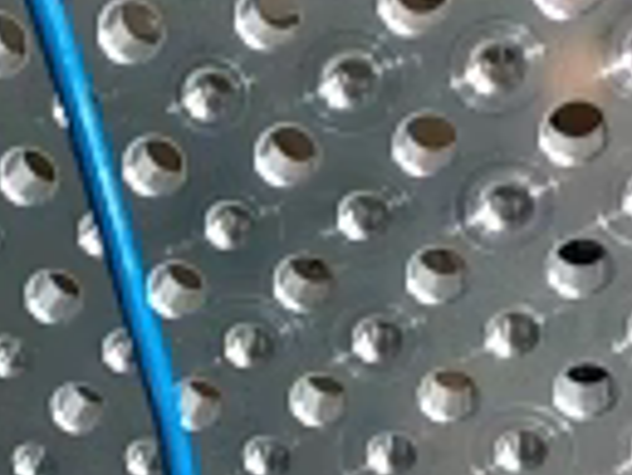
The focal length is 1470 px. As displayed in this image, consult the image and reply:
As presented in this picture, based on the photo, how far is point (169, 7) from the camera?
0.686 ft

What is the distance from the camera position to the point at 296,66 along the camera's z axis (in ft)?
0.689

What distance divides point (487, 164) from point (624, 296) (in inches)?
1.10

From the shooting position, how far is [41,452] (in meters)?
0.245

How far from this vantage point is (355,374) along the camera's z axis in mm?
227

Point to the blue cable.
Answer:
[80, 149]

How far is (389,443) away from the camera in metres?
0.234

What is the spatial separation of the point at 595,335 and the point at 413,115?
0.139ft

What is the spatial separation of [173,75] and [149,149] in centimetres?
1.5

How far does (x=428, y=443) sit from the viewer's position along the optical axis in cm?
23.0

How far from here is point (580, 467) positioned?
0.228 meters

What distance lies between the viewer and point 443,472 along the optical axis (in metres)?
0.232

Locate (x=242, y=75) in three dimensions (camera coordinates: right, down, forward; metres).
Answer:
(-0.010, -0.023, 0.211)

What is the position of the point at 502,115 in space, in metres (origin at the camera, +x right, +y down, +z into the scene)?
(0.025, -0.017, 0.209)
